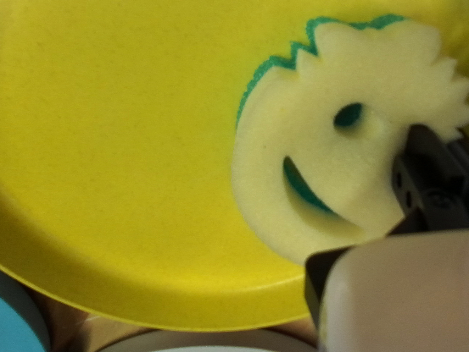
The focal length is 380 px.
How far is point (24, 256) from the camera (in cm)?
19.1
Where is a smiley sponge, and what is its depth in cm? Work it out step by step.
Pixel: (333, 102)
Opposite edges: (259, 237), (420, 23)
Span in the image = √((420 - 259)² + (237 - 23)²) = 268 px
Actual span ≈ 10.3 cm
Distance = focal length · actual span / span in the image = 380 · 10.3 / 268 = 14.6 cm
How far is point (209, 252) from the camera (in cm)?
22.1
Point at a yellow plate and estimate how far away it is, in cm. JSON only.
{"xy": [104, 58], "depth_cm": 15.5}
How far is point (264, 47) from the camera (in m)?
0.159
